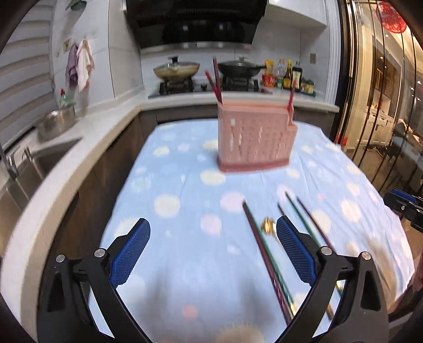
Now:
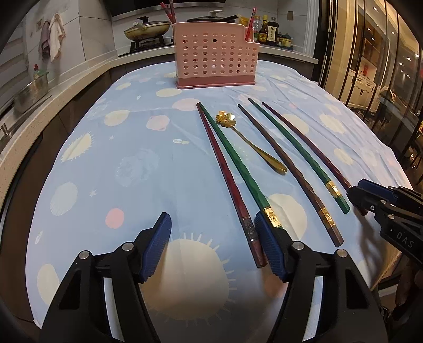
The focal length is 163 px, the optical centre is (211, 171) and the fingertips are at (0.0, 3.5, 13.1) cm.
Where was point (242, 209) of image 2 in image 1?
[284, 308]
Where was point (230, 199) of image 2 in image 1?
[277, 303]
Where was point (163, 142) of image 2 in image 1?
[219, 250]
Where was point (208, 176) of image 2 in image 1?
[258, 285]
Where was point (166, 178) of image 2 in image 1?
[227, 285]
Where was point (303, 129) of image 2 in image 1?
[326, 227]
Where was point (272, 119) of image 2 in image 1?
[303, 221]
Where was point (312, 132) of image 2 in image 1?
[332, 229]
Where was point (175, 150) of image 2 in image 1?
[230, 259]
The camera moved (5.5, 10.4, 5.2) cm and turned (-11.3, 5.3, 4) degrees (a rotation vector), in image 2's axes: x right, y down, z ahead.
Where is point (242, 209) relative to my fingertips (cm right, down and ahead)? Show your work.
Match in image 1: (284, 308)
Lens distortion: too large to triangulate
Estimated depth ≈ 12.7 cm
Right of the camera = (x - centre x) × depth / focal length = (242 - 211) × 12.7 / 163 = 2.4 cm
Down from the camera = (y - centre y) × depth / focal length = (209 - 171) × 12.7 / 163 = 3.0 cm
From the fingertips = (right, down, depth) - fingertips = (2.4, 3.0, 12.7) - (0.0, 3.5, 13.1) = (2.4, -0.5, -0.4) cm
Between the fingers? maybe
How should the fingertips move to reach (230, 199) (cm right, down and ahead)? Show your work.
Match in image 1: (277, 303)
Lens distortion: too large to triangulate
Estimated depth ≈ 13.5 cm
Right of the camera = (x - centre x) × depth / focal length = (230 - 211) × 13.5 / 163 = 1.6 cm
Down from the camera = (y - centre y) × depth / focal length = (199 - 171) × 13.5 / 163 = 2.3 cm
From the fingertips = (right, down, depth) - fingertips = (1.6, 2.3, 13.5) - (0.0, 3.5, 13.1) = (1.6, -1.2, 0.4) cm
Between the fingers? maybe
